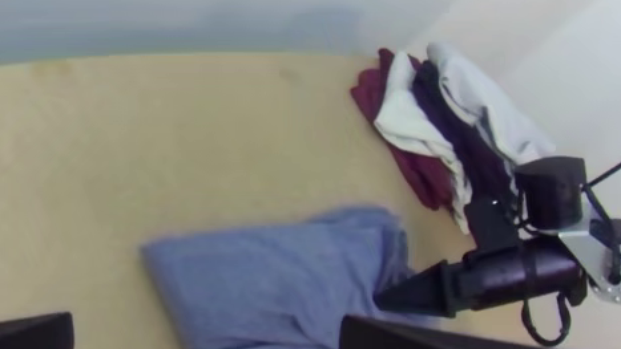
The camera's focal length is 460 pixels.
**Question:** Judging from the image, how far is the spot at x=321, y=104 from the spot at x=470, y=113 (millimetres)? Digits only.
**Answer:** 215

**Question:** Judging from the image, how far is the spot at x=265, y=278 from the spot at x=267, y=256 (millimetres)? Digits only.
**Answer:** 21

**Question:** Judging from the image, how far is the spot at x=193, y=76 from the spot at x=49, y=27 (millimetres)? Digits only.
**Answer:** 207

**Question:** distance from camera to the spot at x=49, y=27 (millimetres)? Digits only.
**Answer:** 493

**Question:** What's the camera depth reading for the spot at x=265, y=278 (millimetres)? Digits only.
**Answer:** 382

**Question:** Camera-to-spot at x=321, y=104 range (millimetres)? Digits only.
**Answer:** 621

